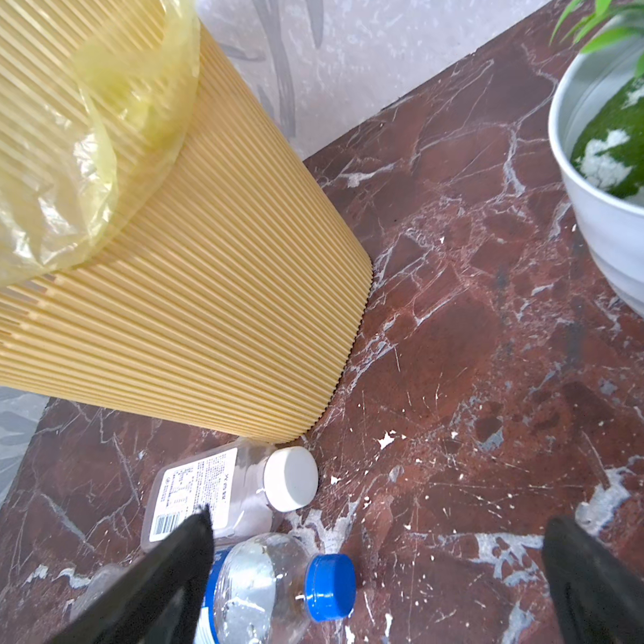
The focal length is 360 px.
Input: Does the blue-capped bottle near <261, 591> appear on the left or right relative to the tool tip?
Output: Left
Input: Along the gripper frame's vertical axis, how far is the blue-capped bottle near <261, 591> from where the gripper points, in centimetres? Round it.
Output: 13 cm down
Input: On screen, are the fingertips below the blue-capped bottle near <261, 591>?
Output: No
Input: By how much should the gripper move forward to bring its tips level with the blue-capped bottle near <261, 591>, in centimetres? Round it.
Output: 6 cm
